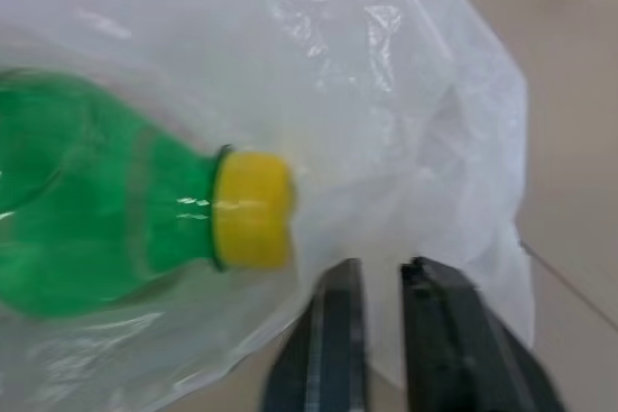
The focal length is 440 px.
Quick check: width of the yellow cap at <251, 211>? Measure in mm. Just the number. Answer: 18
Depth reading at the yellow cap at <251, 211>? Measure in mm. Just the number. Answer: 100
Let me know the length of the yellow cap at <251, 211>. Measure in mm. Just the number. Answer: 29
